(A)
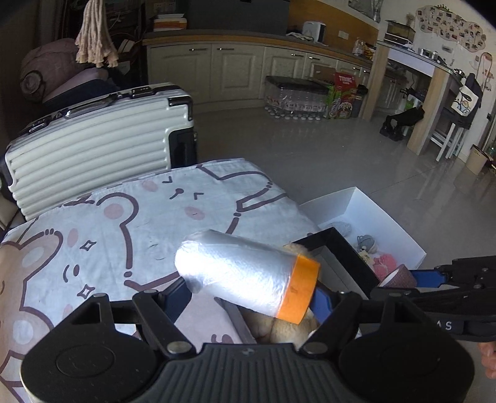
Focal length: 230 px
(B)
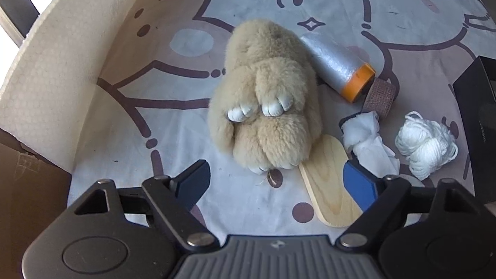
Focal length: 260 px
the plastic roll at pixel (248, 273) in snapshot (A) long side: 8.2 cm.
